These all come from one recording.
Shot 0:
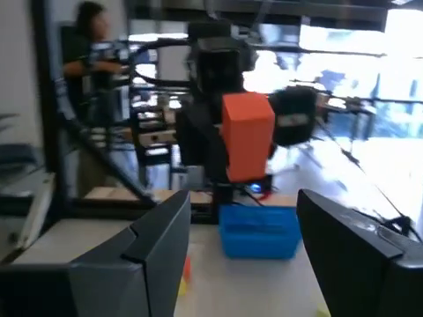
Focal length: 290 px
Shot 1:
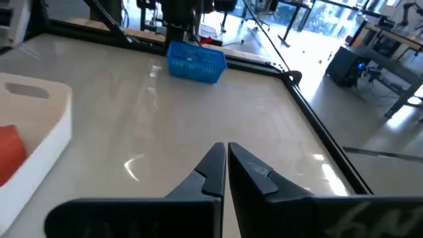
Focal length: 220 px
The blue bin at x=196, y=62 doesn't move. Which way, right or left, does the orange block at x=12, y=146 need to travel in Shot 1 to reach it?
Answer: right
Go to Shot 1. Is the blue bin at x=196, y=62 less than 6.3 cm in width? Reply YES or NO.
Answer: NO
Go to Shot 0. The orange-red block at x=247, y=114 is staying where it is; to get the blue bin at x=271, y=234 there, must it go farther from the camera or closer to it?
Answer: closer
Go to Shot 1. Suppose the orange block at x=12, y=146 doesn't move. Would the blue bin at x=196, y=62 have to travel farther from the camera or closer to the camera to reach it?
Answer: closer
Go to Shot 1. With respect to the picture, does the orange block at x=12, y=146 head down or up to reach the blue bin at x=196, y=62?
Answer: up
